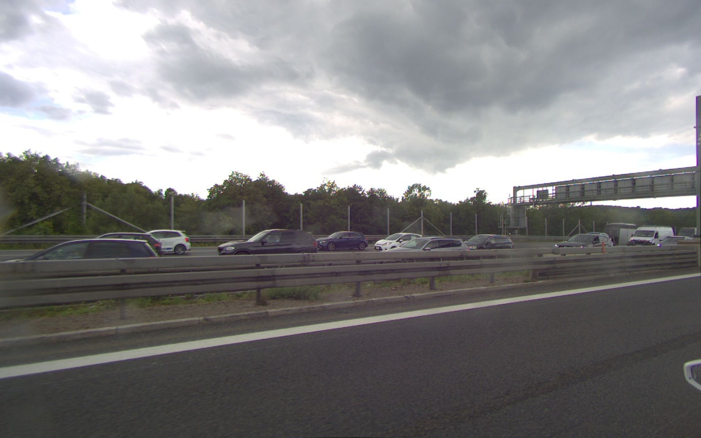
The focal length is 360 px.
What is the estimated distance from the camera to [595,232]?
11.7 meters

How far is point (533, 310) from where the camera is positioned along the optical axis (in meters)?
6.45

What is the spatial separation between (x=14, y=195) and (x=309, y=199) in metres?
41.1

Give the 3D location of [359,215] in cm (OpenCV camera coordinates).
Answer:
(139, -117, 7623)

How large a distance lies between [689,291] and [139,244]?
14.4 meters

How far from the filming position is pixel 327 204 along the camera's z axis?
68.4m

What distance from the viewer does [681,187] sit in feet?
125

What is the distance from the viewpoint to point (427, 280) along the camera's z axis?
31.3ft

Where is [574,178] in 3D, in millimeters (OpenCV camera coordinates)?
(29688, -5562, 48260)

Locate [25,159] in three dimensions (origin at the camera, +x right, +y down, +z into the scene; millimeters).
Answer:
(-42308, -7721, 46375)

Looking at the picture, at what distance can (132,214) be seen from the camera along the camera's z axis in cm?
3804

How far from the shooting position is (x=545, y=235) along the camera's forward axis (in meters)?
56.6

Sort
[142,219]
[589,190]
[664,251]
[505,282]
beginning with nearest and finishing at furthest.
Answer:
[505,282] < [664,251] < [142,219] < [589,190]

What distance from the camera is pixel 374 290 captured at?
7.75 m

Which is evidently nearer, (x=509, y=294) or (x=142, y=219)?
(x=509, y=294)

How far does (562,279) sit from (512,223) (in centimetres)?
4967

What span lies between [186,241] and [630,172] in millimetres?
48354

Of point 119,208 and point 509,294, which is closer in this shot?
point 509,294

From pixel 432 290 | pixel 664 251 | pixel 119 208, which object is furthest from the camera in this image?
pixel 119 208

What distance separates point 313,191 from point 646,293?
70.1 metres

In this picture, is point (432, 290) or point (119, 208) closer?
point (432, 290)

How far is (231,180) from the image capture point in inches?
2569

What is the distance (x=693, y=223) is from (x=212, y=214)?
196ft
